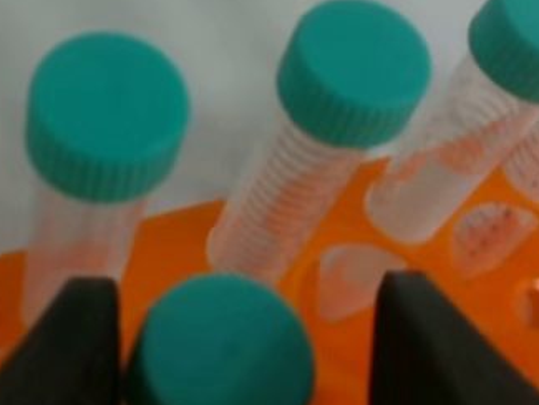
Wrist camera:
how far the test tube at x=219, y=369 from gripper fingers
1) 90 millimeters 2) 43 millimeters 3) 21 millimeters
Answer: 3) 21 millimeters
